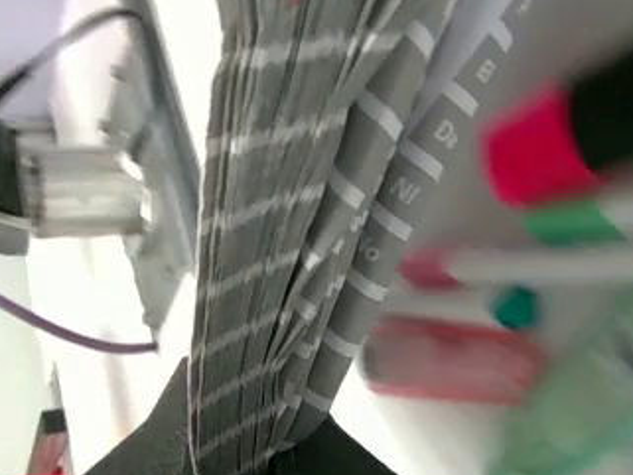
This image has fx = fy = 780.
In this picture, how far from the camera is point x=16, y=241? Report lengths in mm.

491

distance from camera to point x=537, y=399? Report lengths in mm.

231

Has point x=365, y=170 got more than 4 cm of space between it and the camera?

Yes.

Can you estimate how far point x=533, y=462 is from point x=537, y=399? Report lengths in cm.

1.8

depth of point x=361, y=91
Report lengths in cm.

7.6

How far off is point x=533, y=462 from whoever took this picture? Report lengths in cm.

22.8

